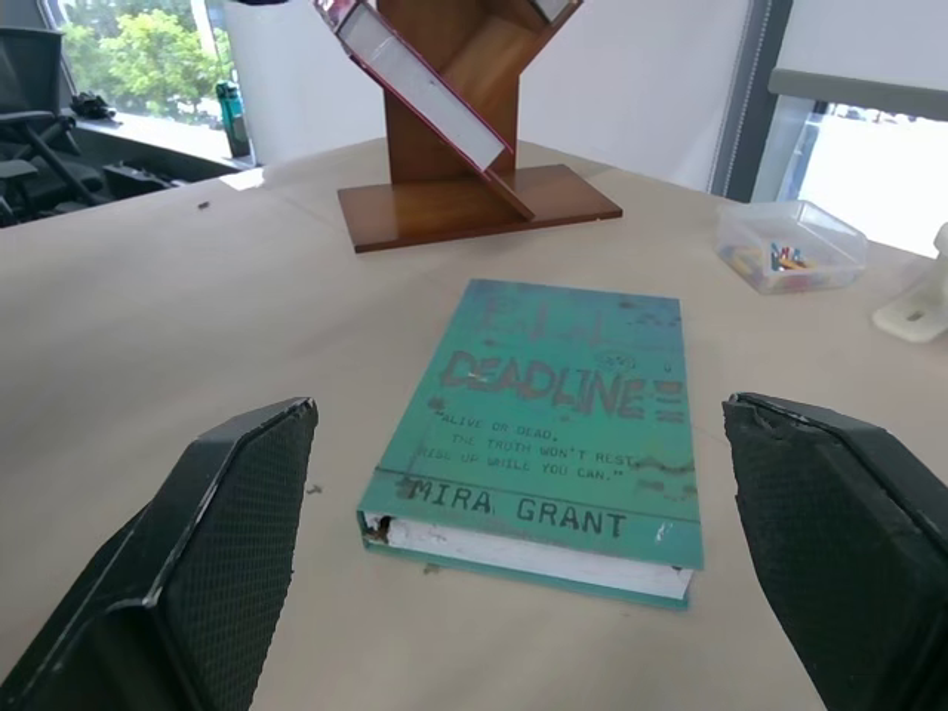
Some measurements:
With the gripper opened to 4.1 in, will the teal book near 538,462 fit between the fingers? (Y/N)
N
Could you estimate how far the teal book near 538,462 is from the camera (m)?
approximately 0.293 m
